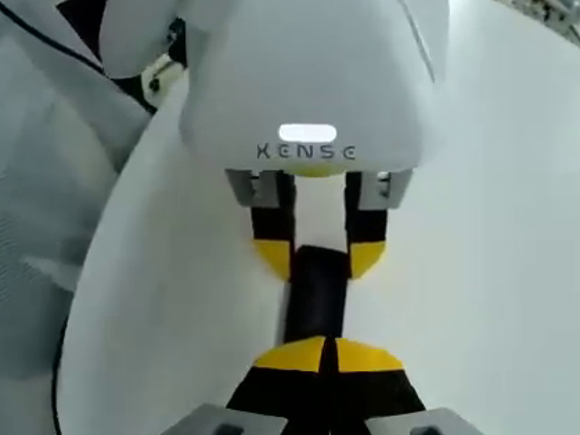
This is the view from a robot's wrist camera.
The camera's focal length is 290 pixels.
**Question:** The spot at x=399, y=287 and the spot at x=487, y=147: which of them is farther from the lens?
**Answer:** My answer is the spot at x=487, y=147.

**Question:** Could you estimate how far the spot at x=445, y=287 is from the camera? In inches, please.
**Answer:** It's roughly 7.7 inches from the lens.

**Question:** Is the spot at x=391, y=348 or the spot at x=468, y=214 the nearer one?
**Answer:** The spot at x=391, y=348, it seems.

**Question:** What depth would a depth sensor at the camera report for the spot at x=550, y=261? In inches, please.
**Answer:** Its depth is about 7.7 inches.

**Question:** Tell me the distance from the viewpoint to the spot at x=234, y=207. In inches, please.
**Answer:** The depth is 9.0 inches.

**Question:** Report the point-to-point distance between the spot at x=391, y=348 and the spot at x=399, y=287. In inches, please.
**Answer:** I'd say 1.8 inches.

